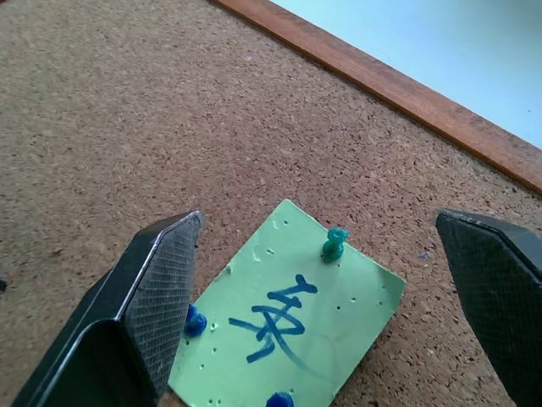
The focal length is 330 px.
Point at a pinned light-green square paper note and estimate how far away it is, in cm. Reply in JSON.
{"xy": [341, 318], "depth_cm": 10.8}
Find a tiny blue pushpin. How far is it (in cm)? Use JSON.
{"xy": [334, 248], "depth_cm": 11.6}
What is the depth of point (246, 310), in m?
0.11
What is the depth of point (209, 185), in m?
0.13
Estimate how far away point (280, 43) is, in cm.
16.8
